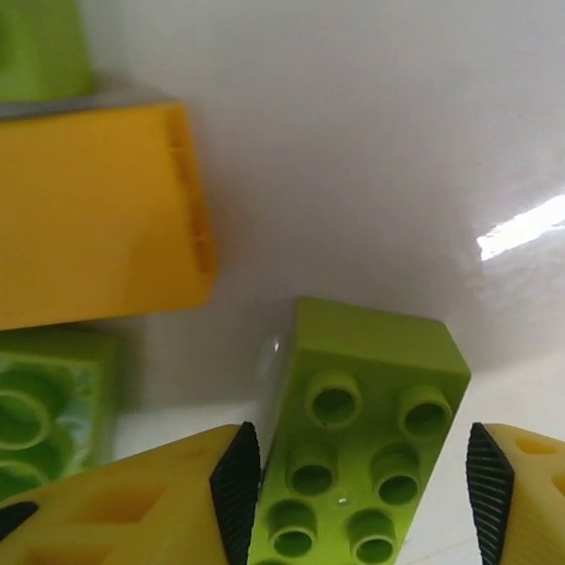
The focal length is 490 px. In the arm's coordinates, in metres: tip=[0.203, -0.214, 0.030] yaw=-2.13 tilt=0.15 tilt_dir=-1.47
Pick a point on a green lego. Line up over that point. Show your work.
Green lego: at (377, 379)
Going straight down, the gripper lands at: (363, 448)
Error right in the picture ≈ 0.002 m
Error up in the picture ≈ 0.019 m
Picture right, in the arm's axes = (cos(yaw), sin(yaw)) = (cos(-2.13), sin(-2.13)) = (-0.531, -0.848)
Picture up, in the arm's axes = (-sin(yaw), cos(yaw)) = (0.848, -0.531)
Move = error right * picture right + error up * picture up = 0.002 * (-0.531, -0.848) + 0.019 * (0.848, -0.531) = (0.015, -0.012) m
New position = tip + move = (0.203, -0.214) + (0.015, -0.012) = (0.218, -0.226) m
Length of the move = sqrt(0.015^2 + (-0.012)^2) = 0.019 m
Already lined up (within 0.02 m)? 0.019 < 0.02, so yes
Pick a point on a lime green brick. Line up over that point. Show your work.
Lime green brick: at (22, 51)
Going straight down, the gripper lands at: (363, 448)
Error right in the picture ≈ -0.043 m
Error up in the picture ≈ 0.071 m
Picture right, in the arm's axes = (cos(yaw), sin(yaw)) = (cos(-2.13), sin(-2.13)) = (-0.531, -0.848)
Picture up, in the arm's axes = (-sin(yaw), cos(yaw)) = (0.848, -0.531)
Move = error right * picture right + error up * picture up = -0.043 * (-0.531, -0.848) + 0.071 * (0.848, -0.531) = (0.083, -0.001) m
New position = tip + move = (0.203, -0.214) + (0.083, -0.001) = (0.286, -0.215) m
Length of the move = sqrt(0.083^2 + (-0.001)^2) = 0.083 m
Already lined up (within 0.02 m)? 0.083 >= 0.02, so no
